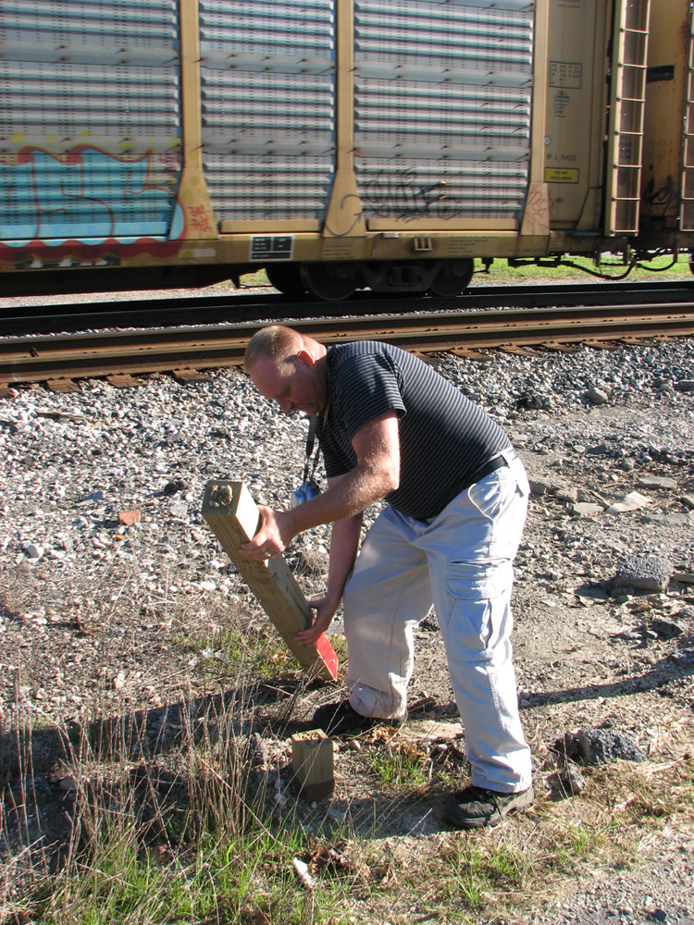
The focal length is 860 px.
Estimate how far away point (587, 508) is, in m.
4.914
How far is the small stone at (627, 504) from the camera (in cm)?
498.8
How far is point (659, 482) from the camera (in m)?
5.324
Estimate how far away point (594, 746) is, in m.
2.812
